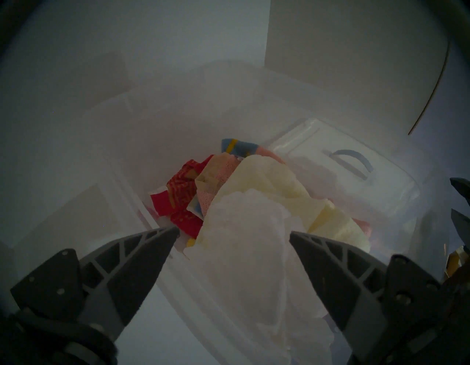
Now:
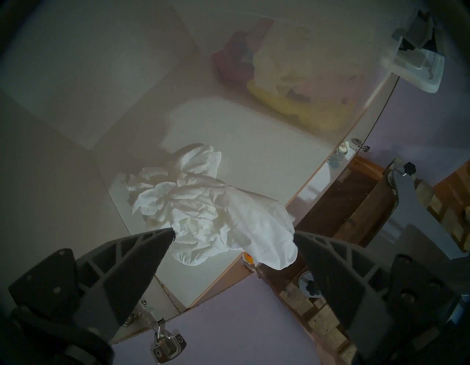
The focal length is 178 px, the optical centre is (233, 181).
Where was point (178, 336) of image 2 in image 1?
out of view
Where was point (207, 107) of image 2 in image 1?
hidden
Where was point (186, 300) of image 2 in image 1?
out of view
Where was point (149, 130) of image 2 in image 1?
hidden
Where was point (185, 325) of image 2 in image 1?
out of view
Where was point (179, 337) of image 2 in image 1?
out of view
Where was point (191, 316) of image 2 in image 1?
out of view
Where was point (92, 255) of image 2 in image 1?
on the gripper
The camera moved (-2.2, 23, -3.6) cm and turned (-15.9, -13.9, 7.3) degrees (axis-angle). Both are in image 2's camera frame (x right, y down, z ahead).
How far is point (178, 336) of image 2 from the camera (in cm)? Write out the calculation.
In image 1: out of view, so can't triangulate
Estimated depth ≈ 20.6 cm
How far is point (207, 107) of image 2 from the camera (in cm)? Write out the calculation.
In image 1: hidden, so can't triangulate
Estimated depth ≈ 41.5 cm
